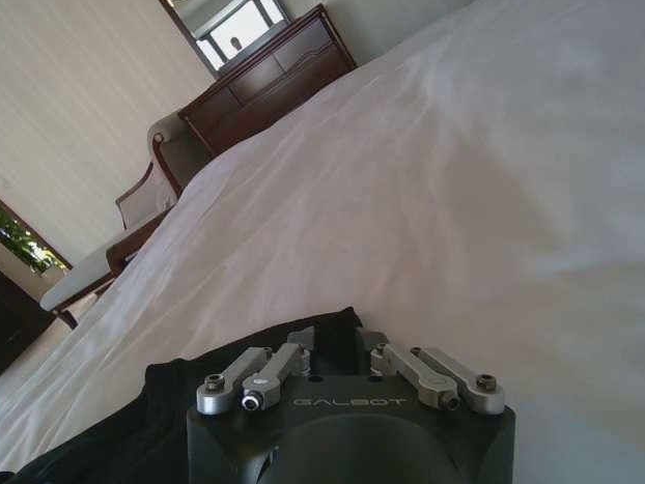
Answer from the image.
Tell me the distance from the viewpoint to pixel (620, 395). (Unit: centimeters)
13.9 centimeters

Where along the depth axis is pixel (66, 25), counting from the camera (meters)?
2.908 meters

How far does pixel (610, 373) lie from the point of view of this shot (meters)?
0.146 meters

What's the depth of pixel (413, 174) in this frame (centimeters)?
34.4 centimeters

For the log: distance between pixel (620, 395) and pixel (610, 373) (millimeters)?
9 millimeters

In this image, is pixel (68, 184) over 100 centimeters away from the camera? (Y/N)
Y

